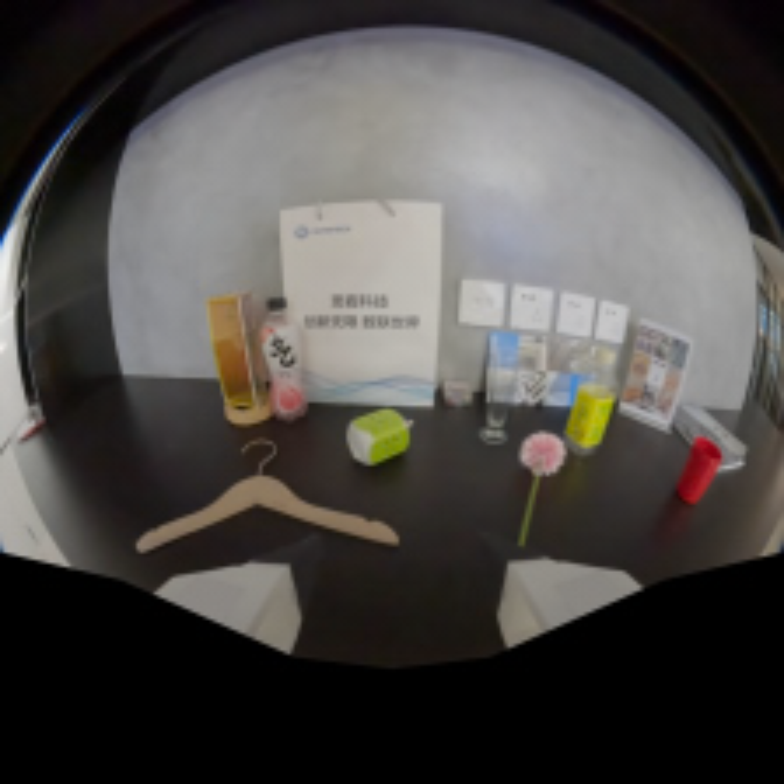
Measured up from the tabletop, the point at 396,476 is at 0.0 cm.
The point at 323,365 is 7.7 cm above the tabletop.
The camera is 26.8 cm above the tabletop.
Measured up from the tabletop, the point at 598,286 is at 25.6 cm.
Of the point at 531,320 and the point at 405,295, the point at 405,295 is higher.
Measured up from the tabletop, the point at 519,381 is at 4.7 cm.
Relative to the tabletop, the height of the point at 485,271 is 24.7 cm.
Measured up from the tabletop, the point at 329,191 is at 39.9 cm.
